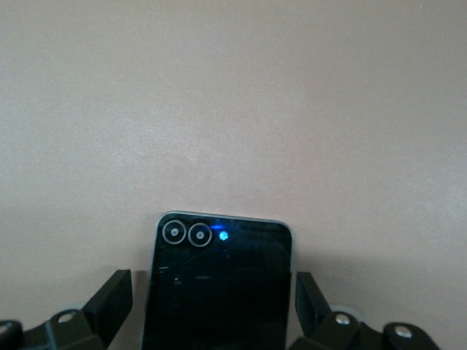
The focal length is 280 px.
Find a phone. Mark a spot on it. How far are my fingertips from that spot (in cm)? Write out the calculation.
Where the fingertips would meet: at (216, 278), depth ≈ 16.4 cm
Phone: at (220, 288), depth ≈ 15.0 cm
Ahead = object depth − fingertip depth = 15.0 − 16.4 = -1.4 cm
Right of the fingertips ≈ 0.3 cm
Down from the fingertips ≈ 0.0 cm
Total distance = √(ahead² + right² + down²) = √((-1.4)² + 0.3² + 0.0²) = 1.4 cm
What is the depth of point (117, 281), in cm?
13.5
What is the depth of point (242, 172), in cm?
16.6
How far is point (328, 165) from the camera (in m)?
0.168
